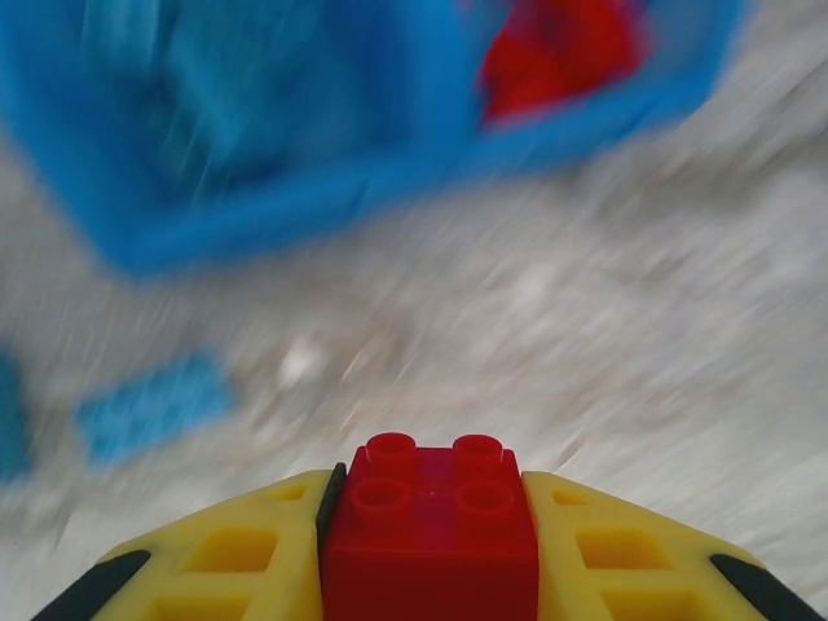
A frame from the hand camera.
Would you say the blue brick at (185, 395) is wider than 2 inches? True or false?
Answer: False.
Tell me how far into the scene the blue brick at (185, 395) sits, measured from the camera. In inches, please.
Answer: 9.2 inches, roughly.
